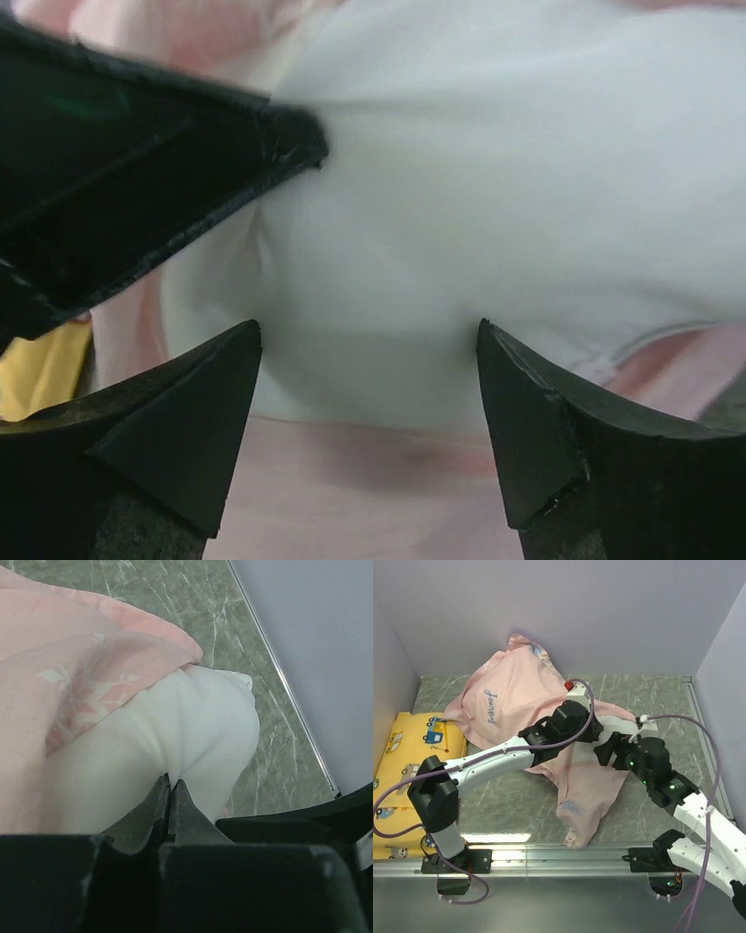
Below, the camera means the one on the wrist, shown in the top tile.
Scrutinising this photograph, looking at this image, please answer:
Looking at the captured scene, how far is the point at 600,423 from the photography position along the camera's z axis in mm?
70

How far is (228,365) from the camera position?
4.76 inches

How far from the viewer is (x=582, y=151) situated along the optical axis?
0.14 metres

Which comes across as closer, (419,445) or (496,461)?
(496,461)

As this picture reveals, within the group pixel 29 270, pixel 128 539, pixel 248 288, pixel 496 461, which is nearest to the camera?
pixel 128 539

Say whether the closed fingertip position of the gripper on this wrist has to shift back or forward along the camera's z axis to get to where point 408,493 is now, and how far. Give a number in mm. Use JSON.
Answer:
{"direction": "forward", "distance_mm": 25}

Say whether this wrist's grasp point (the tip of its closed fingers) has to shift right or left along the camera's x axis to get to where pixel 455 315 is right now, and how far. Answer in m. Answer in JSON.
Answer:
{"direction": "right", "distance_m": 0.029}

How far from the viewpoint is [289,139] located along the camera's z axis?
0.13 meters

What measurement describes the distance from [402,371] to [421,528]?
0.229 feet

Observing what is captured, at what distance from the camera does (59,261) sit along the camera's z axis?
4.12 inches

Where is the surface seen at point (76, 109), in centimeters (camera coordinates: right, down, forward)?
(-7.0, -3.8, 10.3)

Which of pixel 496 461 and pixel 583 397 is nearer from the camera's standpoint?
pixel 583 397

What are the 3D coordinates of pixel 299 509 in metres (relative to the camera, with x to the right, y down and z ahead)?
(-0.034, 0.093, 0.183)

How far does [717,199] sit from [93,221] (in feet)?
0.55

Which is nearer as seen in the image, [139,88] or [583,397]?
[583,397]

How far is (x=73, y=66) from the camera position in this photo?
0.330ft

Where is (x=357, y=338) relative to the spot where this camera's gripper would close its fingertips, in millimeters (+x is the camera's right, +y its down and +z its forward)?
(-3, 2, 7)

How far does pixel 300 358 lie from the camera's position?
0.16m

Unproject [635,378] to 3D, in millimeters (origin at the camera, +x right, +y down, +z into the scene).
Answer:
(88, 35, 157)

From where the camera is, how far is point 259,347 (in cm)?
15.0

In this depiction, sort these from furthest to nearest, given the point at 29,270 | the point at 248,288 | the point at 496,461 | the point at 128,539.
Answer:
the point at 248,288, the point at 496,461, the point at 29,270, the point at 128,539

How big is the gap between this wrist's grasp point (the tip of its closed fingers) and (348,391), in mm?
28

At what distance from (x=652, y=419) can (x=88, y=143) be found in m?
0.13

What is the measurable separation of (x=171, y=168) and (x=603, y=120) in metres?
0.12

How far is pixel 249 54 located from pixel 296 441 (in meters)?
0.14

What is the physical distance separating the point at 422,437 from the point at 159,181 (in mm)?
122

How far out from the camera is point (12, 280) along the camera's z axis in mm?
99
